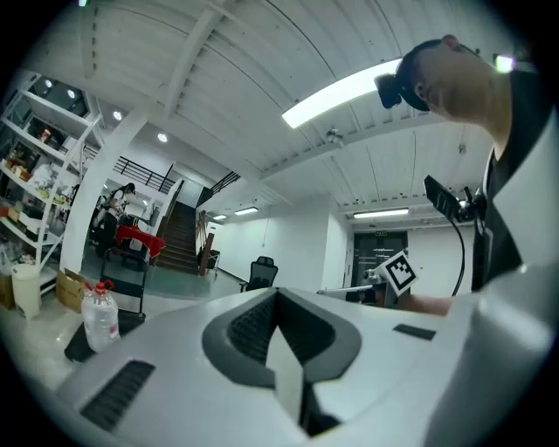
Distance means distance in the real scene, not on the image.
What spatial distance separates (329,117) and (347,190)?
68.89 inches

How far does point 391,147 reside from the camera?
54.96 inches

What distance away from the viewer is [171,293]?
156.0 cm

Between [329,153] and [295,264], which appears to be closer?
[329,153]

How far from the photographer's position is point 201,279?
9.564 ft

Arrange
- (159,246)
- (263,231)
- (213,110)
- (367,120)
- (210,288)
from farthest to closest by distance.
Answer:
(263,231) > (210,288) > (159,246) > (213,110) > (367,120)

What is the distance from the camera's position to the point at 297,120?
1123 mm

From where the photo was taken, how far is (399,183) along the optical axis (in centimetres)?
198.7

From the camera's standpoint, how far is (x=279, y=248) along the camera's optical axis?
3.35 metres

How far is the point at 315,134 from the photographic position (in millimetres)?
1604

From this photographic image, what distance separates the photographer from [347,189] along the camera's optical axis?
2.65 meters

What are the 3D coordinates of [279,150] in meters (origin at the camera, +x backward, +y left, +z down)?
(-2.043, -0.026, -1.209)

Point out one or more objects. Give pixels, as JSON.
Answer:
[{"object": "jug", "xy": [100, 317]}]

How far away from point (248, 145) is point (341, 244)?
317.2cm

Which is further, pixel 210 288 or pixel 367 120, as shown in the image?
pixel 210 288

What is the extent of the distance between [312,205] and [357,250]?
9.324 feet

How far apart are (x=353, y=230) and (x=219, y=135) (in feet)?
15.73

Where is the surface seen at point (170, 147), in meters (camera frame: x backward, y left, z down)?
(-5.202, 5.606, -3.915)
